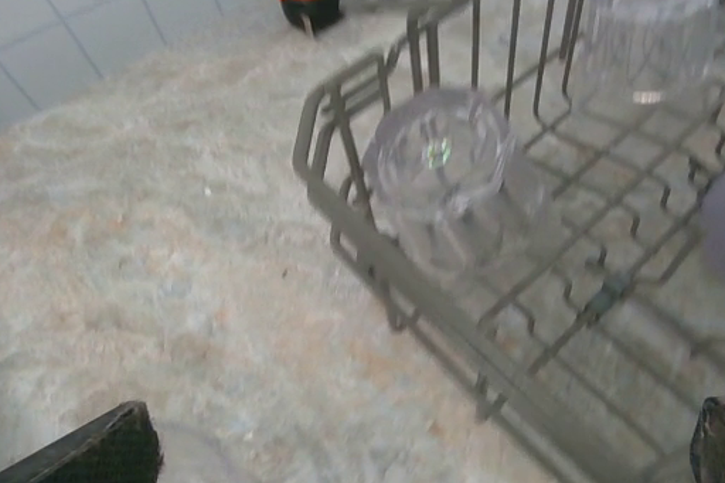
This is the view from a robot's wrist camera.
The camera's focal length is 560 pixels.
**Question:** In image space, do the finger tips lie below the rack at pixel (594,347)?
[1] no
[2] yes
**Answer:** 2

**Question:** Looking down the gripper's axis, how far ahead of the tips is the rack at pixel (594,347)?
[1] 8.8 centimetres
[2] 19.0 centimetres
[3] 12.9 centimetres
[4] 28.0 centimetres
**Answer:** 2

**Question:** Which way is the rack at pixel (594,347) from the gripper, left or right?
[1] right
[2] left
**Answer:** 1

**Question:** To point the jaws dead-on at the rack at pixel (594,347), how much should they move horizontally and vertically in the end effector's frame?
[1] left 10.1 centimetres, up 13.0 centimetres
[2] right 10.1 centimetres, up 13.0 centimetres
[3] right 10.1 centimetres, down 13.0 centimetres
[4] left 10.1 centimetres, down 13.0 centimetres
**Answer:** 3

